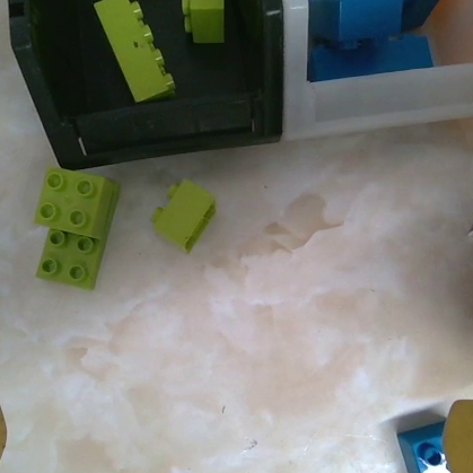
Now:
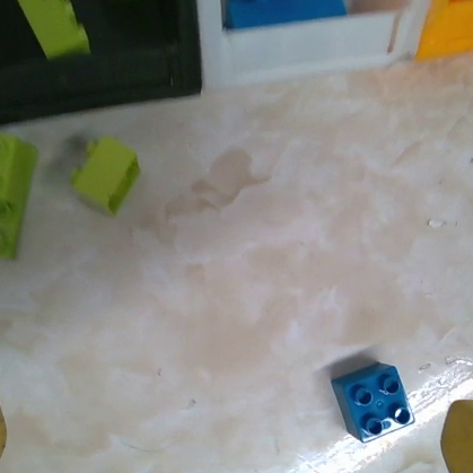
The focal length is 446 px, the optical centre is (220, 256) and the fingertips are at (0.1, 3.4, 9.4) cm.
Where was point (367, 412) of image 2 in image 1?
out of view
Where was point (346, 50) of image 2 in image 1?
[430, 101]
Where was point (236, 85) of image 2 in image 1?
[315, 132]
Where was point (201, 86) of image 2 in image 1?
[281, 133]
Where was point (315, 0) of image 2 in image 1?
[401, 51]
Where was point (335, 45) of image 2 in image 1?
[419, 95]
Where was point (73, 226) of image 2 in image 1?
[150, 262]
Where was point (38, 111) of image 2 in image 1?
[125, 153]
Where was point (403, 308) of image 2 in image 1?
out of view
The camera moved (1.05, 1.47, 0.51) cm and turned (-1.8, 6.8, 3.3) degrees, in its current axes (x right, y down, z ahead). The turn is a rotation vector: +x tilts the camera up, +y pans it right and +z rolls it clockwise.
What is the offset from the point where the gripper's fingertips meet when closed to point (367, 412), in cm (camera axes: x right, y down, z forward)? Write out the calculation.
Match in image 1: out of view, so can't triangulate
Depth by eye: about 23.1 cm
Right of the camera = (x - centre x) * depth / focal length = (367 - 220) * 23.1 / 446 = 7.6 cm
Down from the camera = (y - centre y) * depth / focal length = (412 - 256) * 23.1 / 446 = 8.1 cm
Offset = (right, down, depth) - fingertips = (7.6, 8.1, 23.1) - (0.1, 3.4, 9.4) = (7.5, 4.7, 13.7) cm
Would the fingertips close on that exact spot? no
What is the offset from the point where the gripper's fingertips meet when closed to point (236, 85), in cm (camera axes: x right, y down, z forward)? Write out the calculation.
Match in image 1: (315, 132)
Lens distortion: small
Without the rotation = (315, 132) rotated by (1.8, -6.8, -3.3) degrees = (254, 115)
Shift in y = 115 - 85 = 30 px
Pixels from centre = 115 - 256 = -141 px
Depth = (focal length * move down - pixels from centre * move ahead) / shift = (446 * 1.47 - (-141) * 0.51) / 30 = (655.62 - (-71.91)) / 30 = 727.53 / 30 = 24.3 cm
Right of the camera = (x - centre x) * depth / focal length = (236 - 220) * 24.3 / 446 = 0.9 cm
Down from the camera = (y - centre y) * depth / focal length = (85 - 256) * 24.3 / 446 = -9.3 cm
Offset = (right, down, depth) - fingertips = (0.9, -9.3, 24.3) - (0.1, 3.4, 9.4) = (0.8, -12.7, 14.9) cm
Would the fingertips close on that exact spot? no
